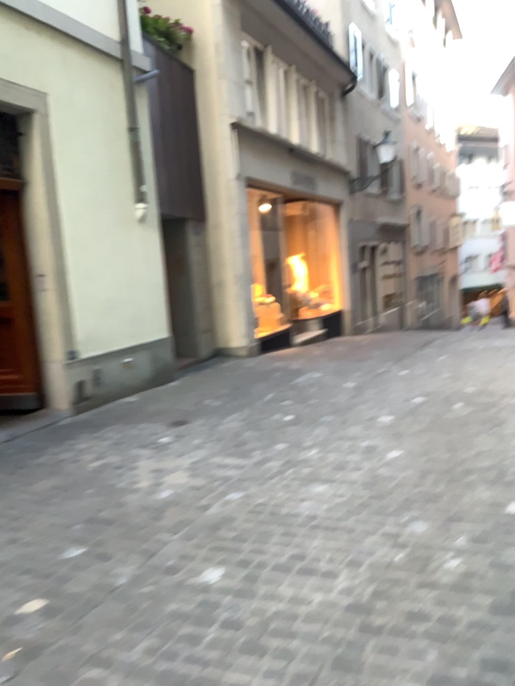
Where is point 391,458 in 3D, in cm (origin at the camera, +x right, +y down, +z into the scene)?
(92, 84, 391)

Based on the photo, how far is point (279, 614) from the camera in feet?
7.23

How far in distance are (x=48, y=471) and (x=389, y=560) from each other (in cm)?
246

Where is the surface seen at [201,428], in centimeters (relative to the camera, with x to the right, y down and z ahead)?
(-48, 81, 496)

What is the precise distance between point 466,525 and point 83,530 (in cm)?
196

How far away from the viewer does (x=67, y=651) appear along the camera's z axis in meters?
2.10

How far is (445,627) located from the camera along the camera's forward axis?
6.71 ft

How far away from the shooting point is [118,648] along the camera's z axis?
209 cm

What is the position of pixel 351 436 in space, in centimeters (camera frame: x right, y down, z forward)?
(75, 80, 452)

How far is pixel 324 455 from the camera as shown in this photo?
4.09 metres

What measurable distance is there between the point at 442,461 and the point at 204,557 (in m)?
1.83

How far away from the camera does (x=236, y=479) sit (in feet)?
12.1

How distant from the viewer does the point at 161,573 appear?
258cm

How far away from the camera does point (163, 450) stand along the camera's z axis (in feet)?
14.4

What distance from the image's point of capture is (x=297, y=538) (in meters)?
2.81

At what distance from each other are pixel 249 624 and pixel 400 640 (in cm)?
55
